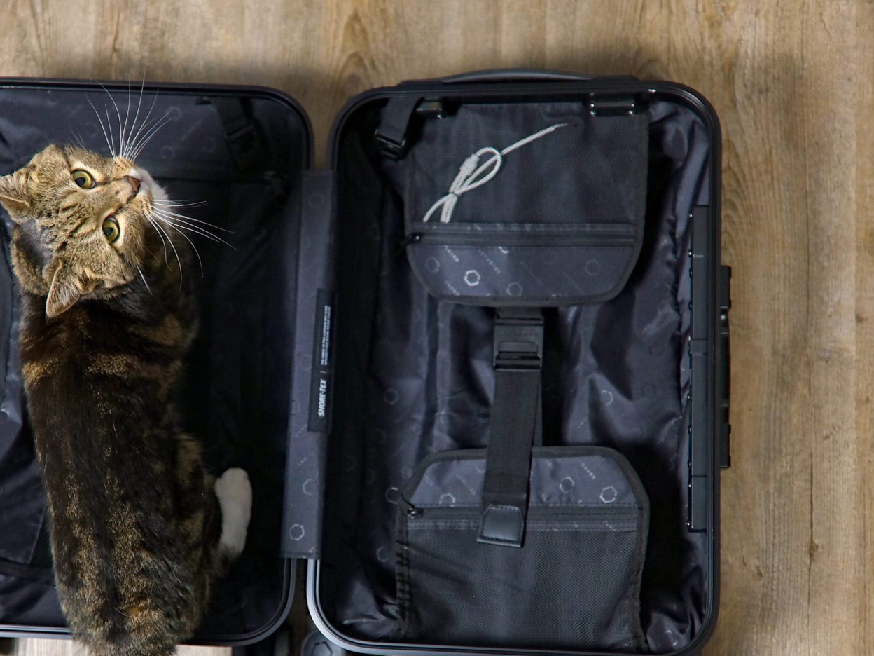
Between the open suitcase located at <371, 366> and the tabby cat, the object deeper in the scene is the open suitcase.
The distance from the camera to the white cord loop is 1011 mm.
From where the picture was taken, point <652, 254> is about 1023 mm away.
Point <368, 452> has a depth from the camera of 1057 mm.
From the viewpoint of this photo, point <260, 115> is 1069 mm away.
The estimated depth of point <389, 251> from the camera is 1069 mm.
A straight line from the white cord loop located at <477, 174> to the open suitcase located at <371, 366> would be 213 mm long.
